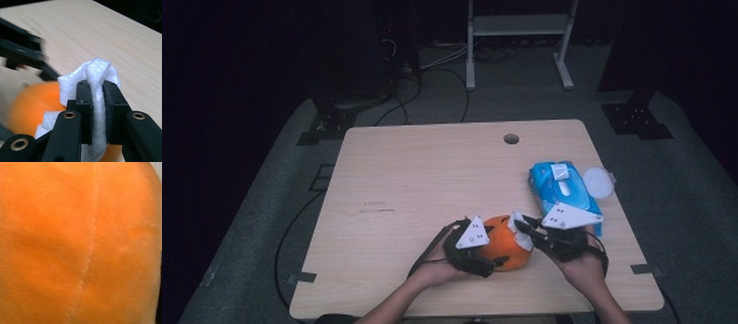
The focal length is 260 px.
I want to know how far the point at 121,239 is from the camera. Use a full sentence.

In camera coordinates, the point at 121,239 has a depth of 7.1 centimetres.

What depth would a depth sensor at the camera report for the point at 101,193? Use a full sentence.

The depth of the point at 101,193 is 7.0 centimetres.

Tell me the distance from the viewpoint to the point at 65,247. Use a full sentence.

Measured from the camera, the point at 65,247 is 6.7 centimetres away.

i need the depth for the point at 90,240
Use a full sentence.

The camera depth at the point at 90,240 is 6.8 centimetres.

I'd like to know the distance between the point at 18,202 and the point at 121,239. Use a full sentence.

The point at 18,202 and the point at 121,239 sit about 2.9 centimetres from each other.

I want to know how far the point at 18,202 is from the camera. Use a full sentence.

In this image, the depth of the point at 18,202 is roughly 6.7 centimetres.

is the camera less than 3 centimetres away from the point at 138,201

No.

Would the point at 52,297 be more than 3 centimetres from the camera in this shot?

Yes.

